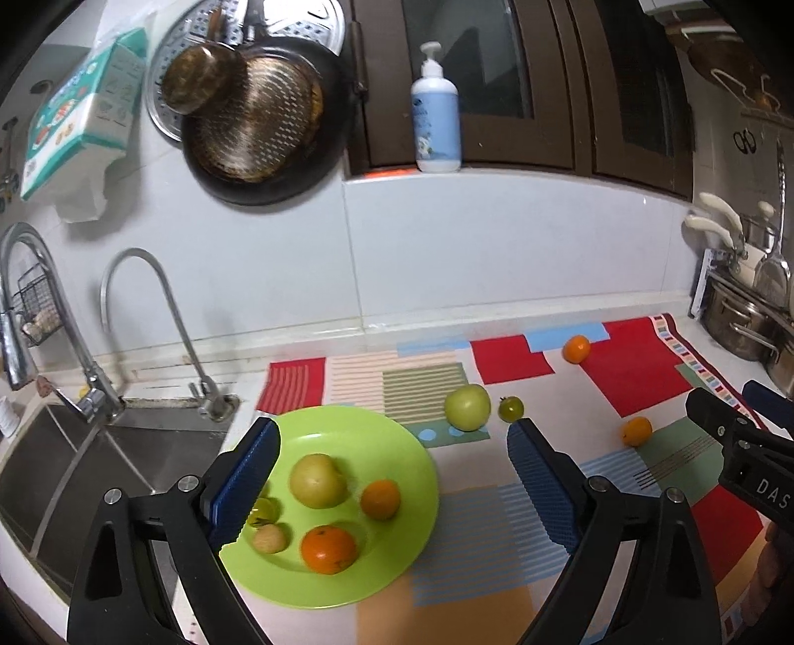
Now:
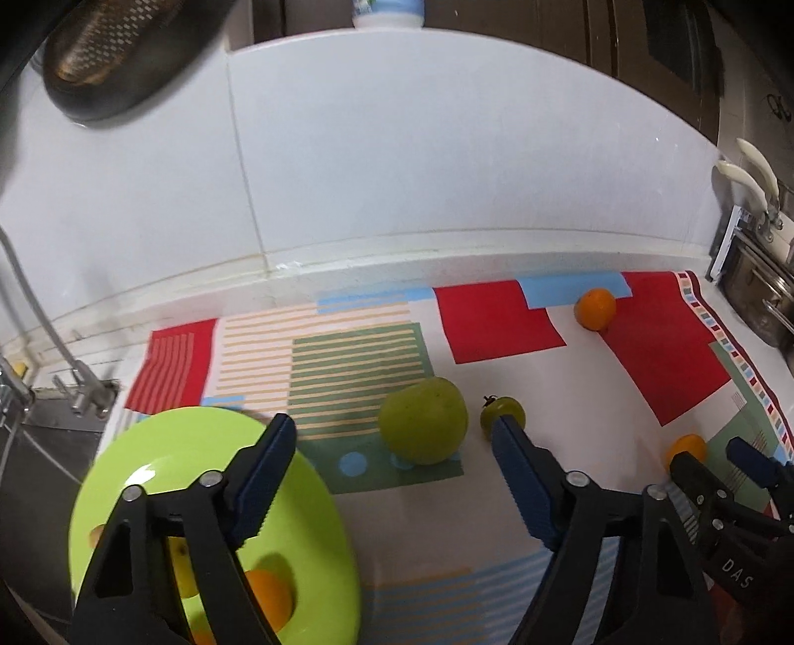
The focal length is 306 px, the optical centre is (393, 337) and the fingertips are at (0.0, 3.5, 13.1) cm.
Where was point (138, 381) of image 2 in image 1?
[264, 395]
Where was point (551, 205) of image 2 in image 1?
[546, 282]
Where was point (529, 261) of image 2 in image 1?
[532, 321]
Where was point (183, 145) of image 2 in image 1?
[310, 238]
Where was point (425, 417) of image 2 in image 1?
[469, 405]
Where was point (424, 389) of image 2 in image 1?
[467, 388]
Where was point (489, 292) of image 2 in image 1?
[504, 342]
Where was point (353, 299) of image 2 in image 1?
[420, 348]
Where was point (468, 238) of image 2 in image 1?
[491, 309]
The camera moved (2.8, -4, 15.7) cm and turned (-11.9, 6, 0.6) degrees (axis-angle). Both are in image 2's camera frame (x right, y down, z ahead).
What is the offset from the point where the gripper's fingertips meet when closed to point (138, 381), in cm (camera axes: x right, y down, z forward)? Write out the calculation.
Match in image 1: (264, 395)
Lens distortion: too large to triangulate
Depth by eye ≈ 20.9 cm
Right of the camera ≈ -23.8 cm
Down from the camera ≈ 4.2 cm
Offset = (right, down, depth) − fingertips = (-23.8, 4.2, 20.9) − (0.0, 3.5, 13.1) = (-23.8, 0.7, 7.8) cm
Between the fingers? no
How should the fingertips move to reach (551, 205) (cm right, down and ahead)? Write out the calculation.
Match in image 1: (546, 282)
Lens distortion: too large to triangulate
Depth by eye ≈ 26.0 cm
Right of the camera ≈ 16.1 cm
Down from the camera ≈ -13.4 cm
Offset = (right, down, depth) − fingertips = (16.1, -13.4, 26.0) − (0.0, 3.5, 13.1) = (16.1, -16.9, 12.9) cm
Between the fingers? no
